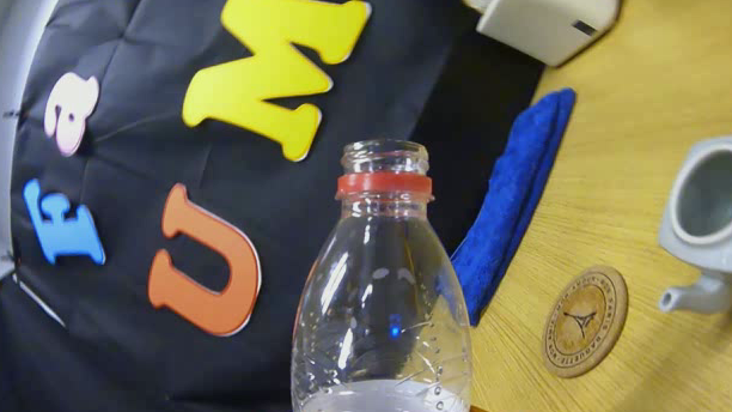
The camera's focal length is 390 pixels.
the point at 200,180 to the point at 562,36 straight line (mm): 667
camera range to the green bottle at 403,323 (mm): no green bottle in this image
